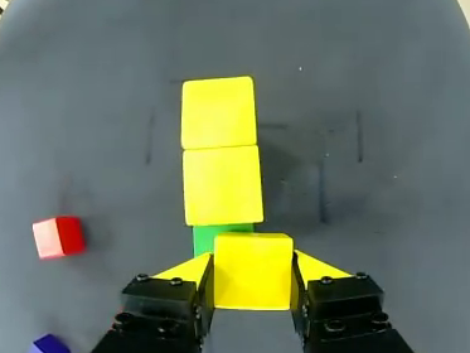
Input: For a 0.014m opening, is the yellow cube at (218, 110) narrow enough?
(a) No
(b) Yes
Output: (a) No
Input: The square-edged red cube at (58, 236) — depth?
(a) 0.15m
(b) 0.28m
Output: (a) 0.15m
